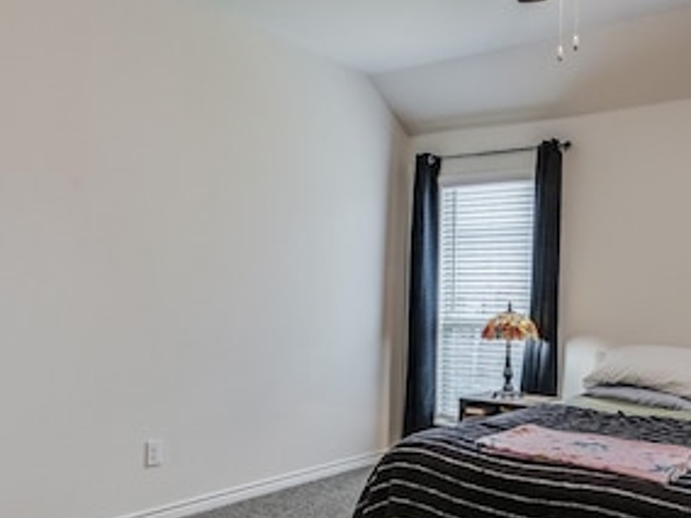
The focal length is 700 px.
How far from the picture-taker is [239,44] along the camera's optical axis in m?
3.92

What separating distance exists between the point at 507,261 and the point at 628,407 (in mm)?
1526

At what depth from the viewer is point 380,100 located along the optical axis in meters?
4.78

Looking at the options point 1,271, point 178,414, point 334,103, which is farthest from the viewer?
point 334,103

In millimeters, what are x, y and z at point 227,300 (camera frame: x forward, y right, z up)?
(3869, -581, -227)

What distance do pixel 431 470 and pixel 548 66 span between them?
8.49ft

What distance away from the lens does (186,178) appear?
3697 millimetres

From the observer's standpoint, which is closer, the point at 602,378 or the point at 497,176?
the point at 602,378

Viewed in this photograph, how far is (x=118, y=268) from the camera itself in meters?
3.44

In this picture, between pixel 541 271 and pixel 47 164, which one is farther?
pixel 541 271

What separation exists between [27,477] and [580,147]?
3291mm

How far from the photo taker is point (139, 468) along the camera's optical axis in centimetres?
348

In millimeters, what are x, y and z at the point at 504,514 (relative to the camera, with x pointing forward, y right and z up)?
(2122, 506, -809)

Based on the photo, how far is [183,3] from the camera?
12.1 feet

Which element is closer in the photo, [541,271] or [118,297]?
[118,297]

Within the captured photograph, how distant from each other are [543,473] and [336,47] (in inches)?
113

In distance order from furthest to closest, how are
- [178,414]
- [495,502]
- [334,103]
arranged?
[334,103] → [178,414] → [495,502]

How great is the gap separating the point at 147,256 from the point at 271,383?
39.8 inches

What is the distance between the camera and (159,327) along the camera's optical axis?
141 inches

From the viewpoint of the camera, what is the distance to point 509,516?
211cm

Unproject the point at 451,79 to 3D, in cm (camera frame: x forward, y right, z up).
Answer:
(437, 68, 111)

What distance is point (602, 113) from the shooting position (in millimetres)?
4057

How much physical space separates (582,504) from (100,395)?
2.25 m
